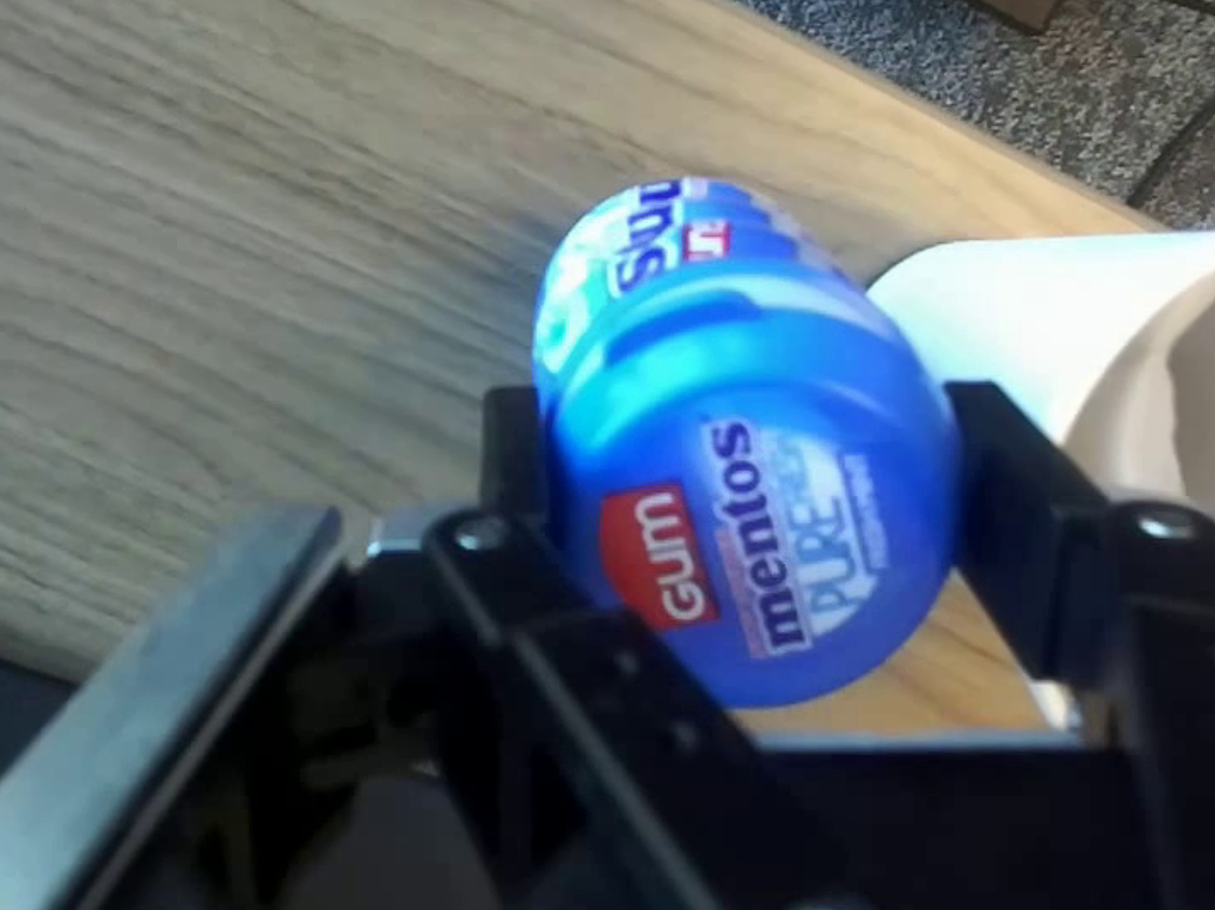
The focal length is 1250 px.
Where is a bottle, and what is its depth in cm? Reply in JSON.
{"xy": [740, 397], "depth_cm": 14.2}
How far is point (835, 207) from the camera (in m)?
0.266
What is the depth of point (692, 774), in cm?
8.4
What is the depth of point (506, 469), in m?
0.142
